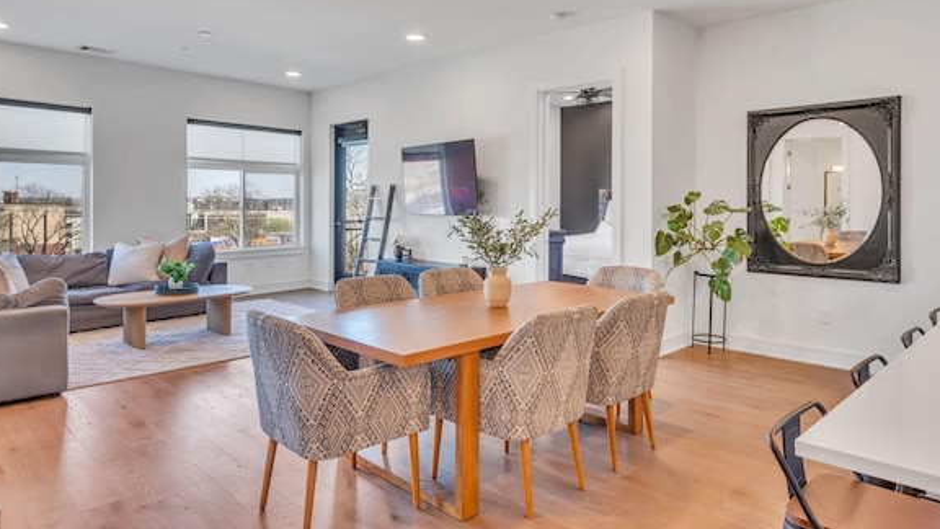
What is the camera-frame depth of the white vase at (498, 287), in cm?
312.5
